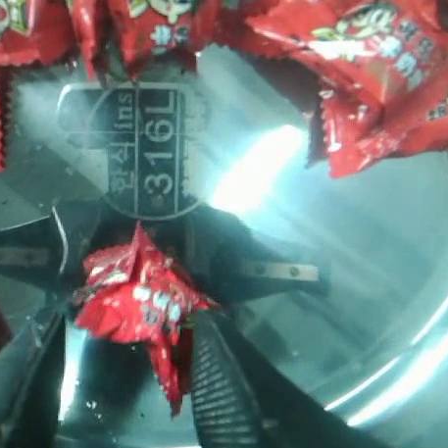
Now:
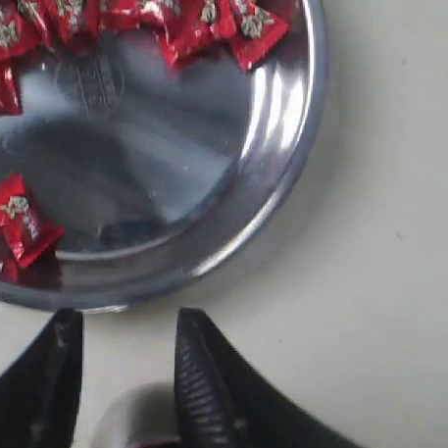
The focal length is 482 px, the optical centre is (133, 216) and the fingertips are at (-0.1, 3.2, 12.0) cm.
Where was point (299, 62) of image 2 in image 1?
out of view
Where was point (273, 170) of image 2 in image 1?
out of view
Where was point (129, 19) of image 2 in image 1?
[275, 48]
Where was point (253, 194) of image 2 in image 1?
out of view
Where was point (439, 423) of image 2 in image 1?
out of view
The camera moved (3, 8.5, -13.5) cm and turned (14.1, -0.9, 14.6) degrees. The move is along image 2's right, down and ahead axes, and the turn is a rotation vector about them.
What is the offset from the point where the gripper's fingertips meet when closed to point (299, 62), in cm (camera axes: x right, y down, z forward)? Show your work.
Same point in image 1: out of view, so can't triangulate
Estimated depth ~ 23.3 cm
Right of the camera = (x - centre x) * depth / focal length = (299 - 133) * 23.3 / 482 = 8.0 cm
Down from the camera = (y - centre y) * depth / focal length = (62 - 216) * 23.3 / 482 = -7.4 cm
From the fingertips = (right, down, depth) - fingertips = (8.0, -7.4, 23.3) - (-0.1, 3.2, 12.0) = (8.1, -10.6, 11.3) cm
Between the fingers? no
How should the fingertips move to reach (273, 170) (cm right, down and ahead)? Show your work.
Same point in image 1: out of view, so can't triangulate
Estimated depth ~ 23.2 cm
Right of the camera = (x - centre x) * depth / focal length = (273 - 133) * 23.2 / 482 = 6.7 cm
Down from the camera = (y - centre y) * depth / focal length = (170 - 216) * 23.2 / 482 = -2.2 cm
From the fingertips = (right, down, depth) - fingertips = (6.7, -2.2, 23.2) - (-0.1, 3.2, 12.0) = (6.8, -5.4, 11.2) cm
Between the fingers? no
